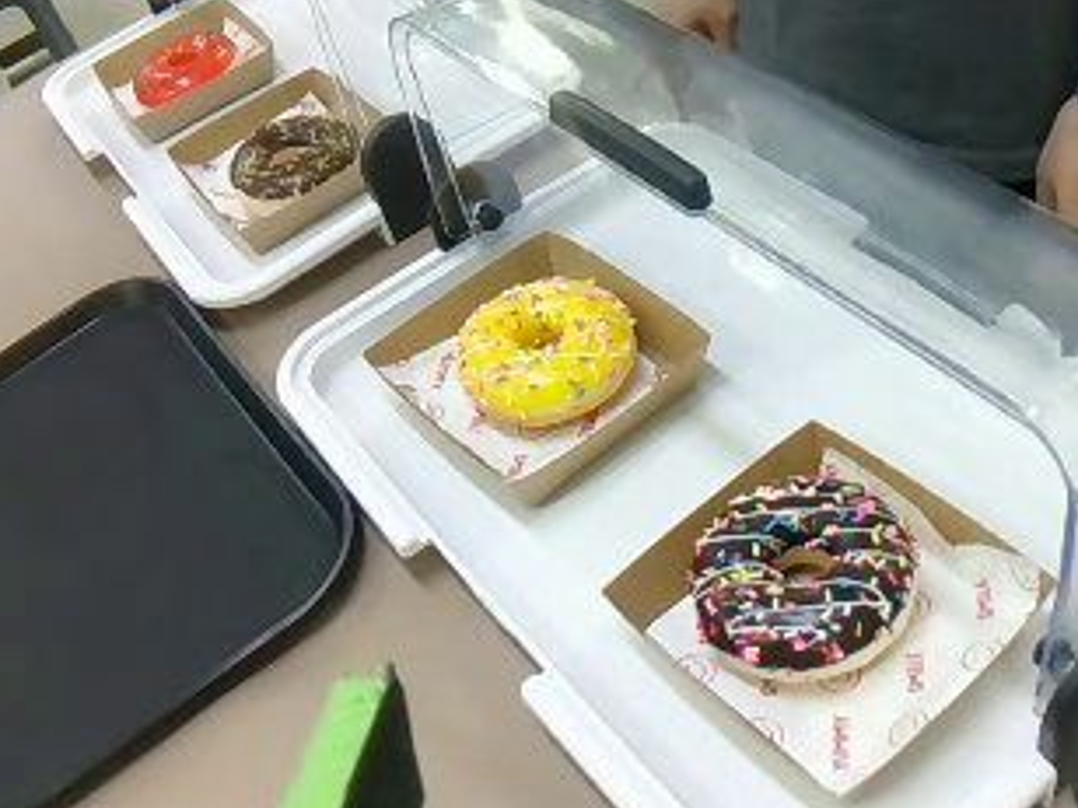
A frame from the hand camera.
Q: Can I get the width of the yellow donut?
A: About 3.6 in.
Q: Depth to the black tray, please.
A: About 25.2 in.
Q: From where this photo was taken, how far away is the yellow donut?
A: About 25.2 in.
Q: what's the real distance the yellow donut at pixel (544, 348) to the black tray at pixel (92, 526)
A: About 10.9 in.
